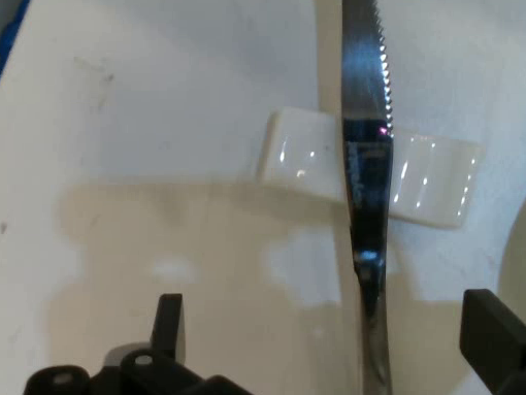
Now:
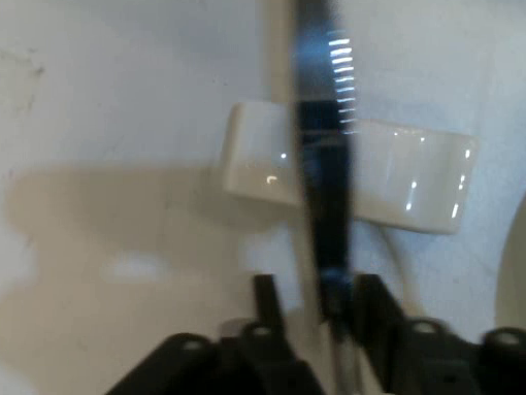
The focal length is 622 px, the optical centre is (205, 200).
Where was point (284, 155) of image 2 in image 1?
[312, 153]
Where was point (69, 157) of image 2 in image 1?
[131, 151]
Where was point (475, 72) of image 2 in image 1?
[486, 89]
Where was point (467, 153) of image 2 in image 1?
[473, 159]
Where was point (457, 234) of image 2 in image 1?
[463, 230]
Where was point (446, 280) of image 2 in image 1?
[453, 269]
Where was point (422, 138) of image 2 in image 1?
[433, 144]
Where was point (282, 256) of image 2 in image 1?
[309, 243]
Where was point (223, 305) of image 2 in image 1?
[256, 283]
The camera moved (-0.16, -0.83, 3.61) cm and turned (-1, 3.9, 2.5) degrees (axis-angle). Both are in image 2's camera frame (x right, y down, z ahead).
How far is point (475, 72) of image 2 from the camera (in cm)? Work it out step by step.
Match in image 1: (486, 89)
Lens distortion: small
With the camera's turn undone = (486, 89) rotated by (1, -3.9, -2.5) degrees = (432, 70)
Parallax in x = 432 - 475 = -43 px
Pixels from centre = 432 - 205 = 227 px
Depth = (focal length · move right - pixels from centre · move ahead) / parallax = (622 · (-0.16) - 227 · 3.61) / (-43) = (-99.52 - 819.47) / (-43) = -918.99 / (-43) = 21.4 cm
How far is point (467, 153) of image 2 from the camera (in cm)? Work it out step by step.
Match in image 1: (473, 159)
Lens distortion: small
With the camera's turn undone = (473, 159) rotated by (1, -3.9, -2.5) degrees = (422, 139)
Parallax in x = 422 - 467 = -45 px
Pixels from centre = 422 - 205 = 217 px
Depth = (focal length · move right - pixels from centre · move ahead) / parallax = (622 · (-0.16) - 217 · 3.61) / (-45) = (-99.52 - 783.37) / (-45) = -882.89 / (-45) = 19.6 cm
